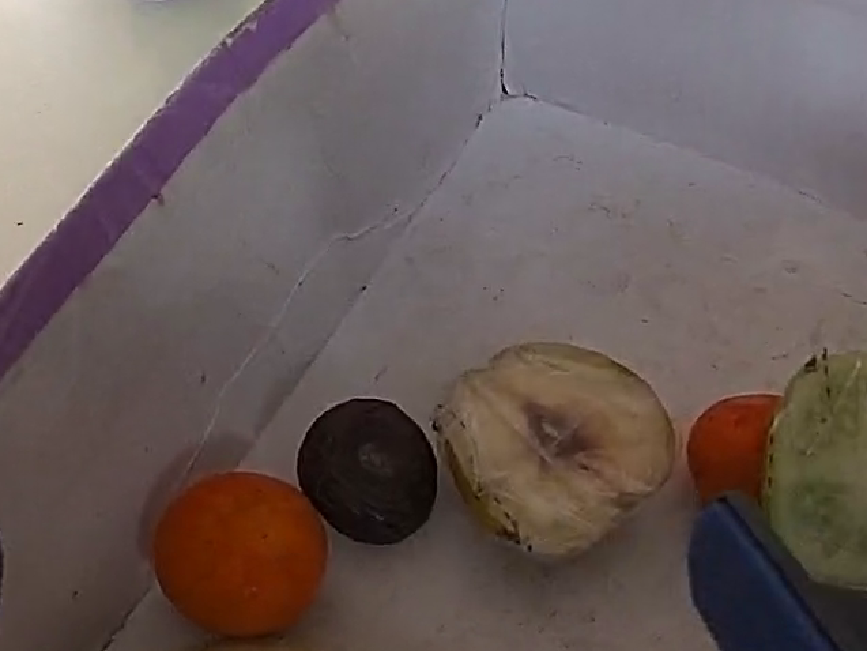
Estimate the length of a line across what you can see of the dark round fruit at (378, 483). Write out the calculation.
Actual size ≈ 4.2 cm
Opposite edges: (326, 410), (414, 533)
Apparent size = sqrt((414 - 326)^2 + (533 - 410)^2) = 151 px
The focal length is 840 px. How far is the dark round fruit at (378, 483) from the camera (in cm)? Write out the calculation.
Distance from the camera = focal length * actual size / apparent size = 840 * 4.2 / 151 = 23.4 cm
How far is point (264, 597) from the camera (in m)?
0.196
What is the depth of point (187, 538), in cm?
19.8
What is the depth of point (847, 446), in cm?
17.3
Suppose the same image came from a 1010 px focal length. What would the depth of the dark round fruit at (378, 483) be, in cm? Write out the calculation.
Distance from the camera = focal length * actual size / apparent size = 1010 * 4.2 / 151 = 28.1 cm
